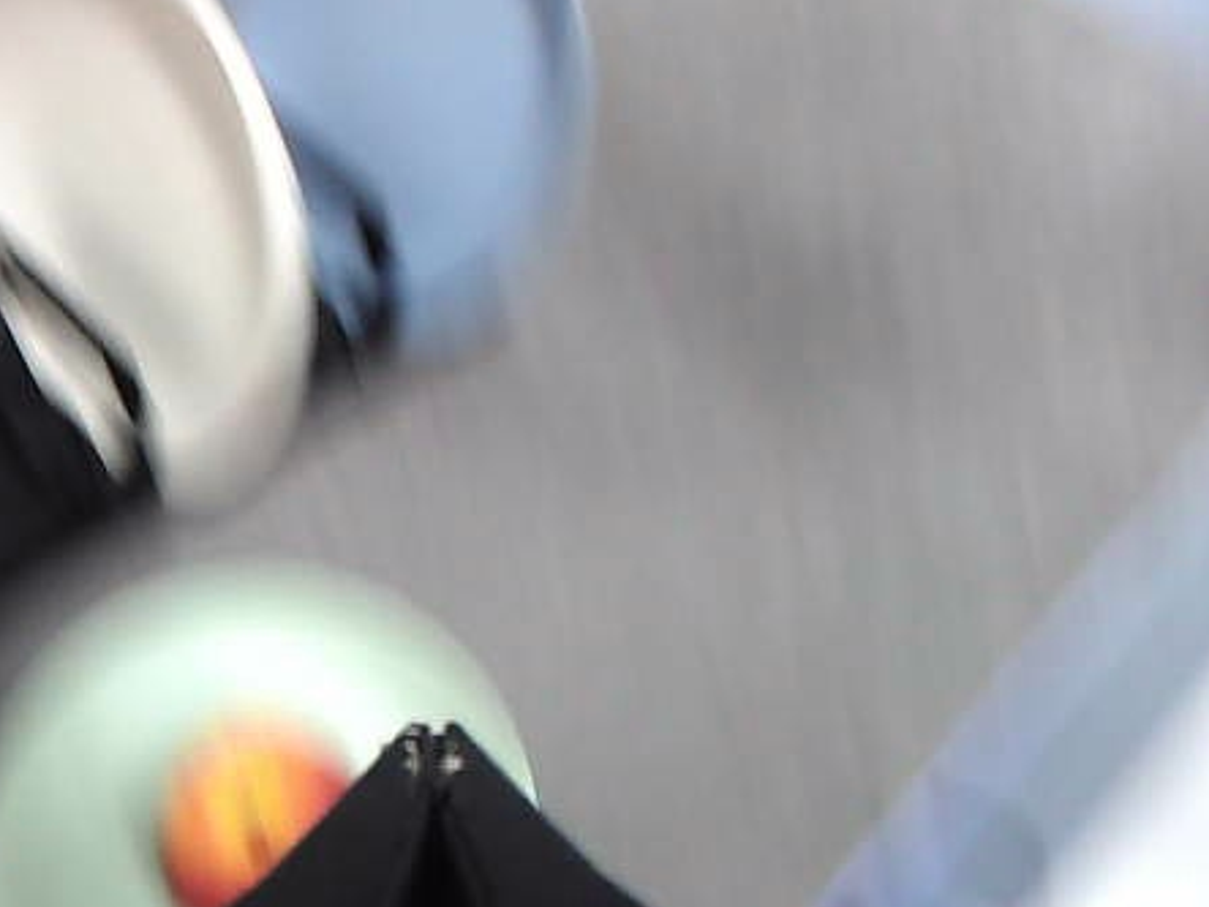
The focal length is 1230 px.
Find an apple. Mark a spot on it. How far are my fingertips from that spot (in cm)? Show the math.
Where the fingertips would meet: pixel (441, 813), depth ≈ 12.3 cm
Apple: pixel (240, 807), depth ≈ 39.2 cm
Forward = object depth - fingertip depth = 39.2 - 12.3 = 26.9 cm
Right of the fingertips ≈ -6.2 cm
Down from the fingertips ≈ 6.3 cm
Straight-line distance = sqrt(forward^2 + right^2 + down^2) = sqrt(26.9^2 + (-6.2)^2 + 6.3^2) = 28.3 cm
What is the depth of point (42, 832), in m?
0.440
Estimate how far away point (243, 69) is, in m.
0.389
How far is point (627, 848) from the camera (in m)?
0.472
